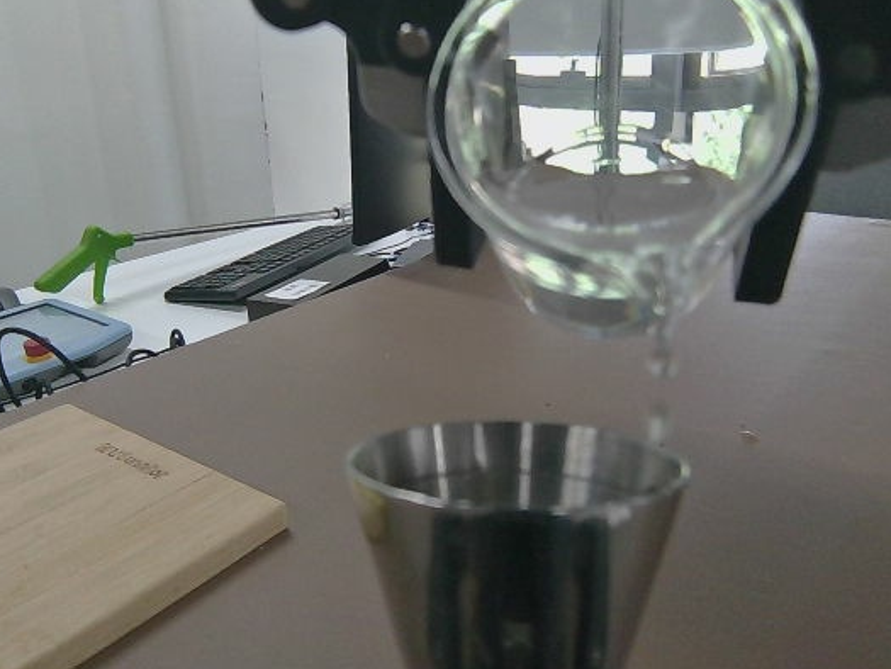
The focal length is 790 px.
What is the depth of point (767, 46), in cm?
10.6
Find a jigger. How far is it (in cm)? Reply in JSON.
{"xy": [515, 534], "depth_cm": 8.9}
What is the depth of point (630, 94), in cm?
10.9
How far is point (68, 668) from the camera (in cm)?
35.7
